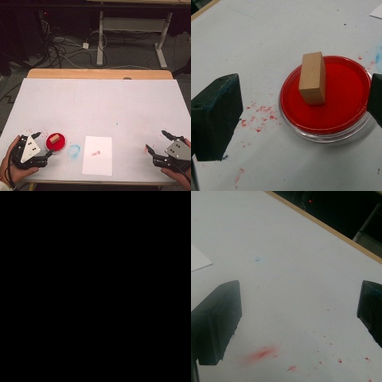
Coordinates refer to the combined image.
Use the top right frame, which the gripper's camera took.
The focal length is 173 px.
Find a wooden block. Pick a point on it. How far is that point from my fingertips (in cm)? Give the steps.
Where the fingertips would meet: pixel (303, 88), depth ~ 10.8 cm
Wooden block: pixel (312, 78), depth ~ 12.3 cm
Forward = object depth - fingertip depth = 12.3 - 10.8 = 1.5 cm
Right of the fingertips ~ 0.7 cm
Down from the fingertips ~ -0.8 cm
Total distance = sqrt(forward**2 + right**2 + down**2) = sqrt(1.5**2 + 0.7**2 + (-0.8)**2) = 1.8 cm
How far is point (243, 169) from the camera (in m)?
0.142
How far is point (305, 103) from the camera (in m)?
0.142
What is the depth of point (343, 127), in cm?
12.1
